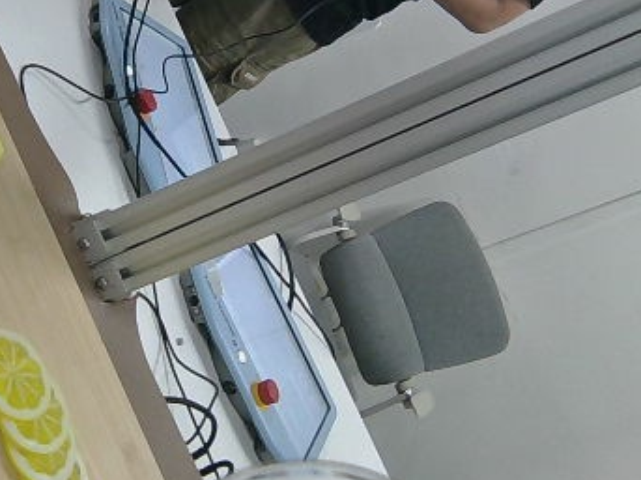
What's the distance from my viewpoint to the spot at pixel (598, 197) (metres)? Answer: 2.445 metres
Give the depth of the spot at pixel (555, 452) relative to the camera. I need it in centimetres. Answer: 264.6 centimetres
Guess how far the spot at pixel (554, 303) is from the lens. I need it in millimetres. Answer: 2545 millimetres
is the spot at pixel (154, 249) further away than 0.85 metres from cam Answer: no
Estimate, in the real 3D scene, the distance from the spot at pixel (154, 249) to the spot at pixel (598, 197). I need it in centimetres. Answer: 202.2 centimetres
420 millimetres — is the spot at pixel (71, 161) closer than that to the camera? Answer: no
